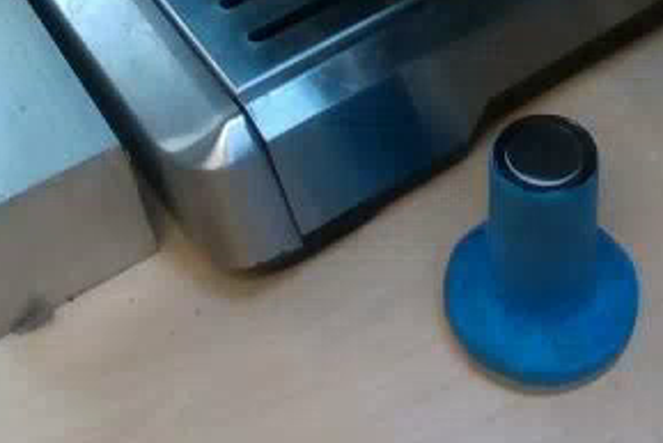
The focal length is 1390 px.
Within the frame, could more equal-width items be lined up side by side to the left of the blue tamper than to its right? yes
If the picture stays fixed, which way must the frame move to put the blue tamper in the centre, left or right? right
